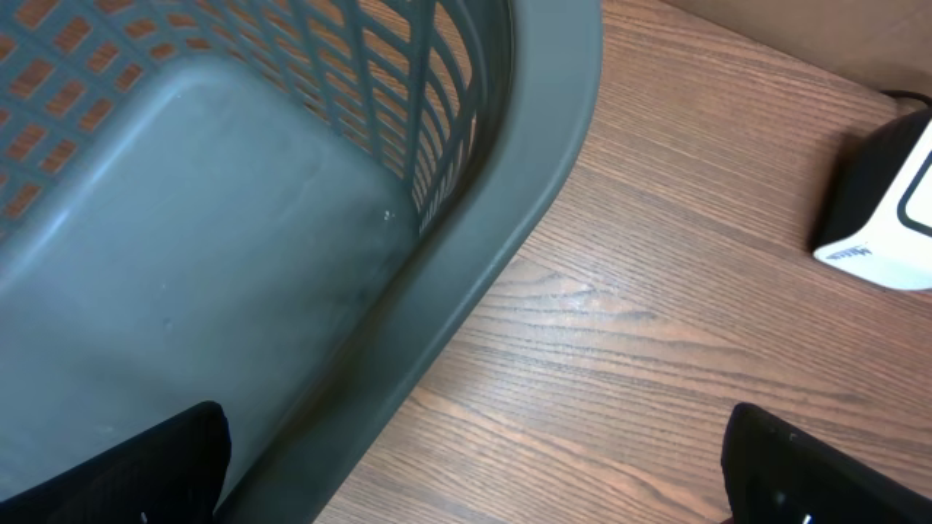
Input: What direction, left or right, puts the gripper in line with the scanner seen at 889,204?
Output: Right
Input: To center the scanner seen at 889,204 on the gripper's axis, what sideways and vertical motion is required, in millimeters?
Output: Right by 301 mm, down by 37 mm
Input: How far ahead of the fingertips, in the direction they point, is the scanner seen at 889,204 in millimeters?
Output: 250 mm
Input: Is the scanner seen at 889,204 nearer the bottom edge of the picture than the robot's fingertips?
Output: No
